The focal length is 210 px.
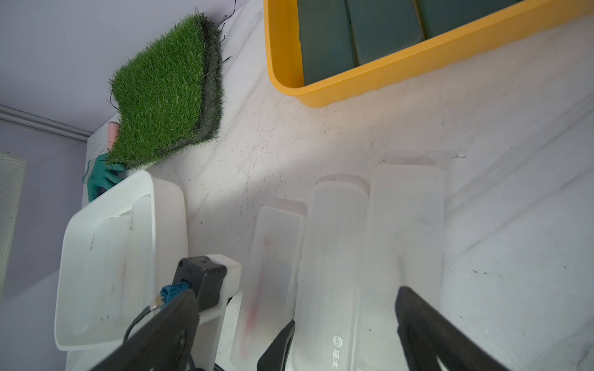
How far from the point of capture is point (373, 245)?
0.237 m

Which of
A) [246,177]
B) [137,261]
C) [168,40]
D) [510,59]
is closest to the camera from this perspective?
[510,59]

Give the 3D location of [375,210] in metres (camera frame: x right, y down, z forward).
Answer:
(0.094, 0.031, 0.239)

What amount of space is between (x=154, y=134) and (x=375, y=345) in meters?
0.531

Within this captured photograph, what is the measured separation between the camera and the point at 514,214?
0.189 metres

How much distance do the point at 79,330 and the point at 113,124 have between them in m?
0.440

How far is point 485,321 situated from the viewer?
186mm

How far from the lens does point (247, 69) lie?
387mm

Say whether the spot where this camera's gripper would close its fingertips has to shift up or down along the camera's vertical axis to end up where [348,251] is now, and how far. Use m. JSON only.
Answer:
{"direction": "down", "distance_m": 0.028}

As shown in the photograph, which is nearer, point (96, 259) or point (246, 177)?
point (246, 177)

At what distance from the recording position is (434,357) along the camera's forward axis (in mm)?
75

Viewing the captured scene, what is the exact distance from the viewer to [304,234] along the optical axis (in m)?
0.282

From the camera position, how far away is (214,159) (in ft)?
1.278

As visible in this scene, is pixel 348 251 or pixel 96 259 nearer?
pixel 348 251

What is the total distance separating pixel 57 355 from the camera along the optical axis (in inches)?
21.81

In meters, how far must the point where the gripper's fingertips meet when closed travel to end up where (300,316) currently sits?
0.202

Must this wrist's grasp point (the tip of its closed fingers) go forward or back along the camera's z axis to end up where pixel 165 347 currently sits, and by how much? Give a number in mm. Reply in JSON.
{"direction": "back", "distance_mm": 19}

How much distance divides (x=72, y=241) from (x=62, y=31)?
429 mm

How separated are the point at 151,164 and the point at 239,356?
0.418 metres

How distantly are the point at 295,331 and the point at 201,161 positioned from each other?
0.313 metres

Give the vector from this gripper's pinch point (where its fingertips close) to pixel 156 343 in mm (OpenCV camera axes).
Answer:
(-47, 0, -25)

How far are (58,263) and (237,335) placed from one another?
663 mm

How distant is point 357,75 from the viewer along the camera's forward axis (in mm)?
213

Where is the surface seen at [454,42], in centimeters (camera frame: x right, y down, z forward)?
(14.3, -11.4, 18.3)

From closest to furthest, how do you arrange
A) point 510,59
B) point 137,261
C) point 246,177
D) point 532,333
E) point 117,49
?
point 532,333
point 510,59
point 246,177
point 137,261
point 117,49

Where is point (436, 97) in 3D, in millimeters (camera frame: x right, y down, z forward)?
(162, -88, 235)
